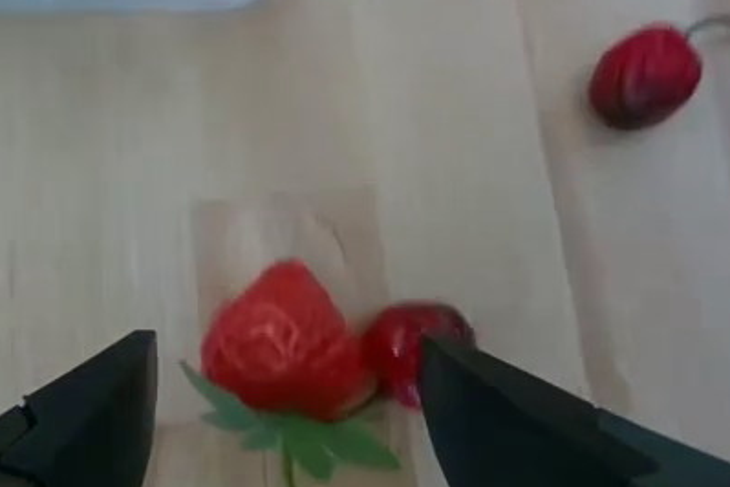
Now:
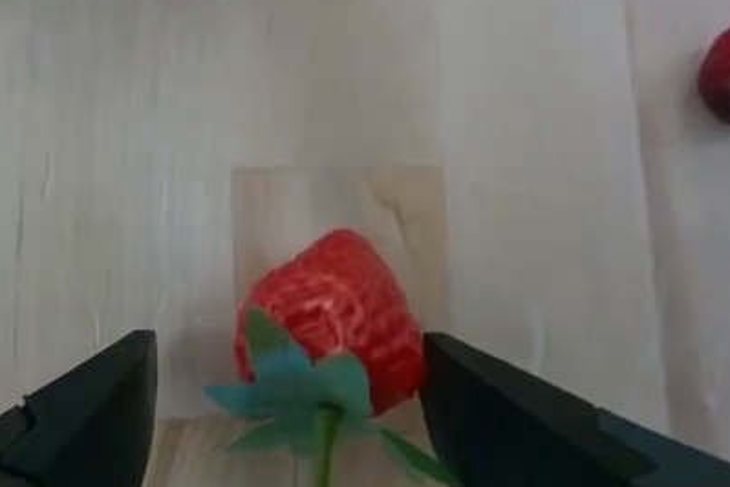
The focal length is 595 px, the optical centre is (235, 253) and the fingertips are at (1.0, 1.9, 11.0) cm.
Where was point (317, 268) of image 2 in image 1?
[261, 298]
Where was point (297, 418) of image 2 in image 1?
[259, 428]
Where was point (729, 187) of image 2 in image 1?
[624, 184]
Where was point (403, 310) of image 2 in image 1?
[337, 323]
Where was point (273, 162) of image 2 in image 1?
[224, 195]
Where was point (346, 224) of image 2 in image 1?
[289, 248]
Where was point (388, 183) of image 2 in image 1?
[326, 206]
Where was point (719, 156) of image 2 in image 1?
[615, 157]
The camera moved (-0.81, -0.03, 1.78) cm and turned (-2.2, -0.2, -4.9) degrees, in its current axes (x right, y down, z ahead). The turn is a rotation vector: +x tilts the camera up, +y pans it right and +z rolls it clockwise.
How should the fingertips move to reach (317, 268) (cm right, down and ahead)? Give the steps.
Match in image 1: (261, 298)
Lens distortion: small
With the camera's turn undone = (261, 298) rotated by (2.2, 0.2, 4.9) degrees = (260, 277)
Disparity in x = 260 − 317 = -57 px
Pixels from centre = 260 − 235 = 25 px
Depth = (focal length × move right − pixels from centre × move ahead) / disparity = (595 × (-0.81) − 25 × 1.78) / (-57) = (-481.95 − 44.5) / (-57) = -526.45 / (-57) = 9.2 cm
Right of the camera = (x − centre x) × depth / focal length = (317 − 235) × 9.2 / 595 = 1.3 cm
Down from the camera = (y − centre y) × depth / focal length = (268 − 253) × 9.2 / 595 = 0.2 cm
Offset = (right, down, depth) − fingertips = (1.3, 0.2, 9.2) − (1.0, 1.9, 11.0) = (0.3, -1.7, -1.8) cm
Is that point where the fingertips would close? no
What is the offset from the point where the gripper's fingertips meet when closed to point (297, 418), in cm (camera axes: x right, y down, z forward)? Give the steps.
Match in image 1: (259, 428)
Lens distortion: small
With the camera's turn undone = (259, 428) rotated by (2.2, 0.2, 4.9) degrees = (247, 405)
Disparity in x = 247 − 297 = -50 px
Pixels from centre = 247 − 235 = 12 px
Depth = (focal length × move right − pixels from centre × move ahead) / disparity = (595 × (-0.81) − 12 × 1.78) / (-50) = (-481.95 − 21.36) / (-50) = -503.31 / (-50) = 10.1 cm
Right of the camera = (x − centre x) × depth / focal length = (297 − 235) × 10.1 / 595 = 1.1 cm
Down from the camera = (y − centre y) × depth / focal length = (418 − 253) × 10.1 / 595 = 2.8 cm
Offset = (right, down, depth) − fingertips = (1.1, 2.8, 10.1) − (1.0, 1.9, 11.0) = (0.1, 0.9, -0.9) cm
Is that point where the fingertips would close? yes
